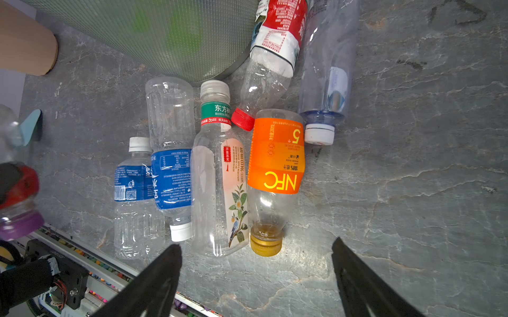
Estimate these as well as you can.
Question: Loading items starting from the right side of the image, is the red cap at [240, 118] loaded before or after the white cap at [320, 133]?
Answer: after

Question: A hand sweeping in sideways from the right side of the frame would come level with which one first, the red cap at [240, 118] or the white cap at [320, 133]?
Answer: the white cap

